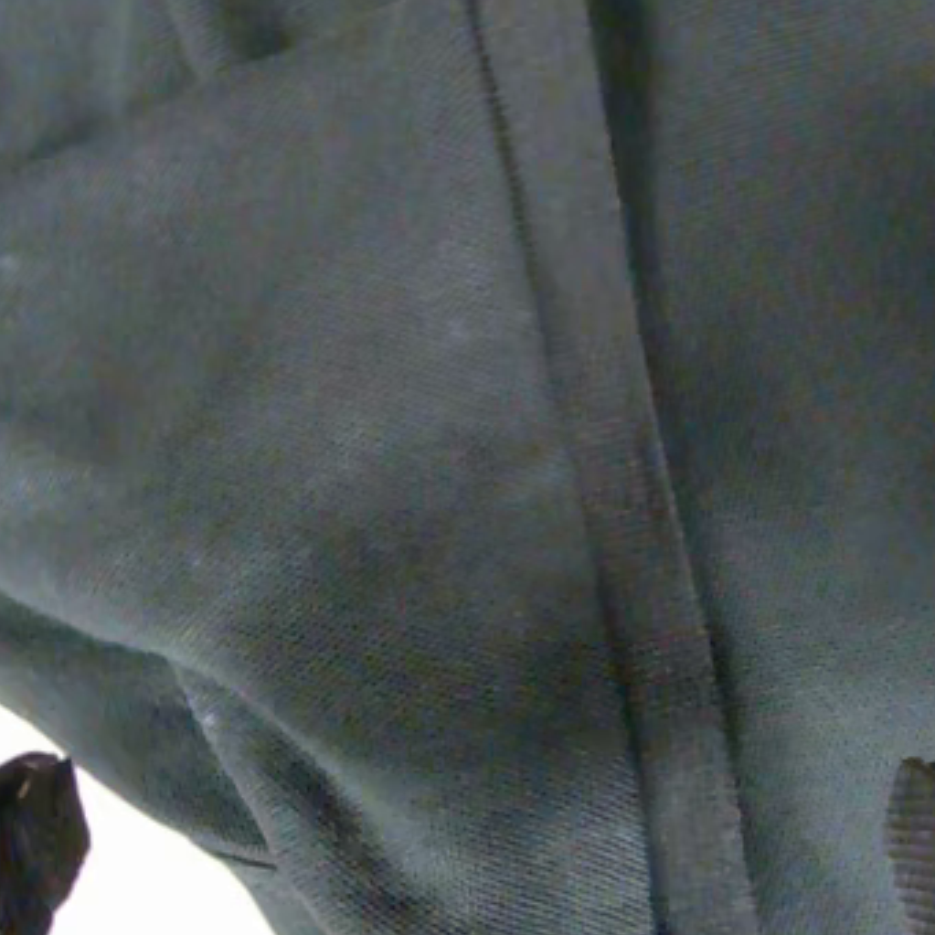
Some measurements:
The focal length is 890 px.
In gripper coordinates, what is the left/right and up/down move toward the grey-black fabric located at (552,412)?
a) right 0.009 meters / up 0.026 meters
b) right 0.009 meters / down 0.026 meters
a)

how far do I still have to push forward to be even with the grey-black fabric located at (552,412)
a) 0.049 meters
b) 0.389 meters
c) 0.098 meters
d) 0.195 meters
a)

